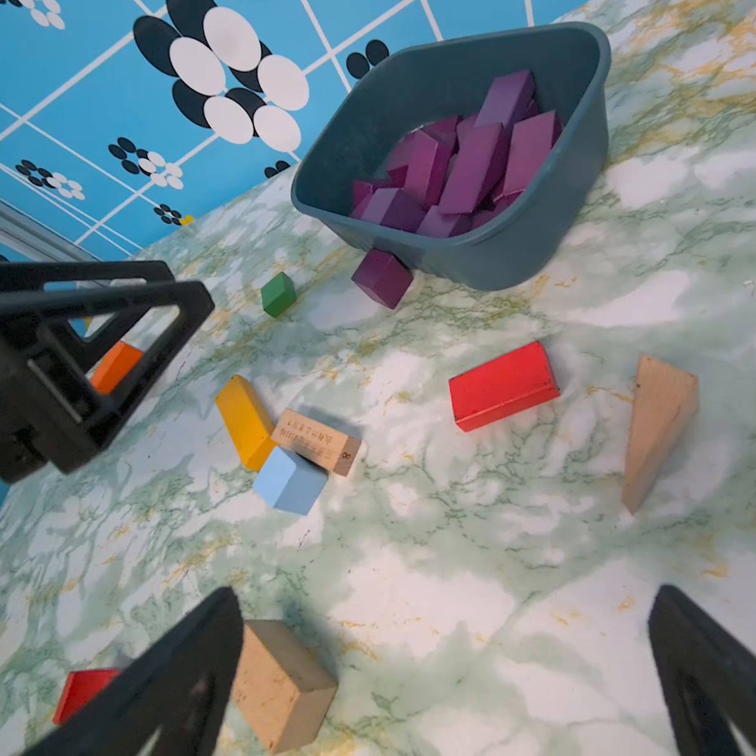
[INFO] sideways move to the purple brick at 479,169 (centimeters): 2.7 to the right
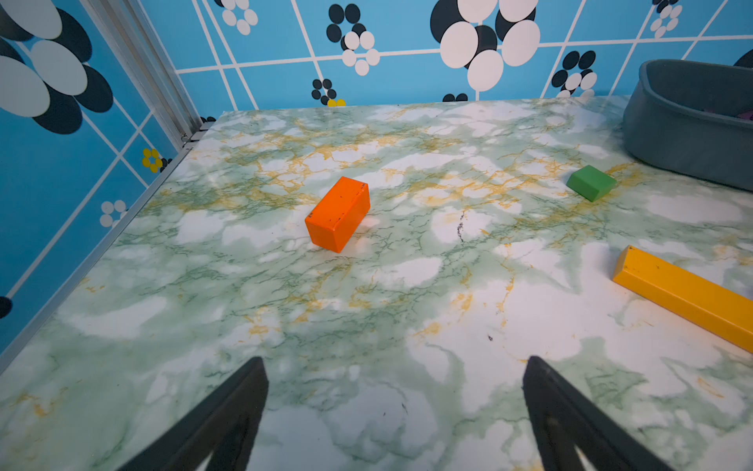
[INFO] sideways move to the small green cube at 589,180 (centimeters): 20.1 to the right
